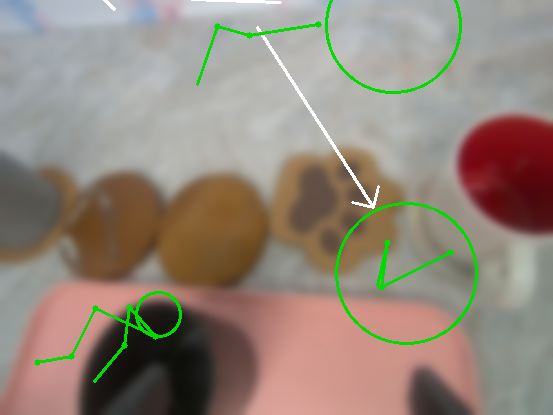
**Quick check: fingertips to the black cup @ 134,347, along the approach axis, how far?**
4 in

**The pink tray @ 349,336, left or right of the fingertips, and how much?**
2 in to the right

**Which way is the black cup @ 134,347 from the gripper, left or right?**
Left

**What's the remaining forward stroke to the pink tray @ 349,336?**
5 in

